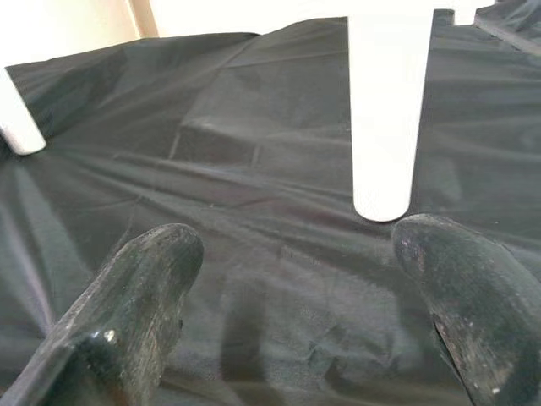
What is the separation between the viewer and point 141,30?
2.451ft

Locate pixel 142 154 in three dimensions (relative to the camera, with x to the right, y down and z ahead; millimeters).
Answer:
(-111, -37, 297)

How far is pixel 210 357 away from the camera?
0.155 m

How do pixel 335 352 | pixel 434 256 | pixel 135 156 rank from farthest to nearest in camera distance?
pixel 135 156
pixel 335 352
pixel 434 256

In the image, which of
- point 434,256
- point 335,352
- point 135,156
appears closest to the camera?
point 434,256

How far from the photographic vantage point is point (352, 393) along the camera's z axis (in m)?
0.138

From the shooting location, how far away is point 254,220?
21.2cm

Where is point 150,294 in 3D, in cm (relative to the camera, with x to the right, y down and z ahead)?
(-2.4, 2.0, 6.9)

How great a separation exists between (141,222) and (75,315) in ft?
0.564

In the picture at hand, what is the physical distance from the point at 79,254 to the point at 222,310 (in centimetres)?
10.3

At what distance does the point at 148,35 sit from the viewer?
753 mm

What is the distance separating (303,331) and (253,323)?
0.080 feet

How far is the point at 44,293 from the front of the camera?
189 mm

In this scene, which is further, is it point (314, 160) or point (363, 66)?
point (314, 160)

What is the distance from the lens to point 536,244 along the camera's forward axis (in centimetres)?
17.7

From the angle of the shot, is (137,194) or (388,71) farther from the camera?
(137,194)

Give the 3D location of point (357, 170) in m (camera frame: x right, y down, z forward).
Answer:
(0.047, -0.014, 0.185)

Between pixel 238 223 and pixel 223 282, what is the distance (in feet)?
0.139

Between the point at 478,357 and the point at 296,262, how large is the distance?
12.1 centimetres

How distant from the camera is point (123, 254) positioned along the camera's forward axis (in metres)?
0.075

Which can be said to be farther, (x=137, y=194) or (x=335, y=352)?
(x=137, y=194)

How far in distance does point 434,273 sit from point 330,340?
0.086 meters

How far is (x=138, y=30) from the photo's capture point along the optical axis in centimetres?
73.7
